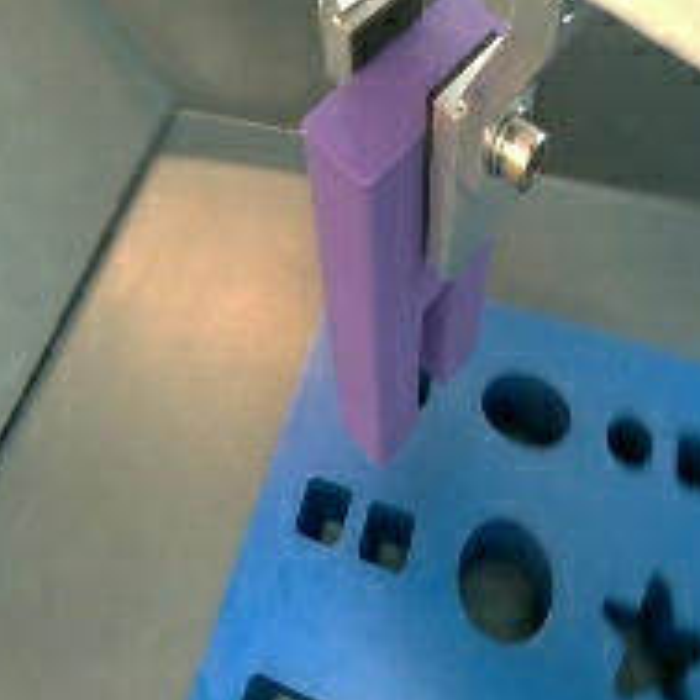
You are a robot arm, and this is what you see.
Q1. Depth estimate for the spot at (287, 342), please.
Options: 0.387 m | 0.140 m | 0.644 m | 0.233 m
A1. 0.387 m

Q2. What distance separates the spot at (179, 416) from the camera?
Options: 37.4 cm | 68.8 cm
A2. 37.4 cm

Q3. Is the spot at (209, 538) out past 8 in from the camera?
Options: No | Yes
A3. Yes

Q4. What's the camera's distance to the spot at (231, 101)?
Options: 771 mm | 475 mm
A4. 475 mm

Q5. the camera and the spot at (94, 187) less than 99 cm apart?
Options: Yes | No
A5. Yes

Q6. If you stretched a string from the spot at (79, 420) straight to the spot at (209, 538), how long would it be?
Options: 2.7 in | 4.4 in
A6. 4.4 in

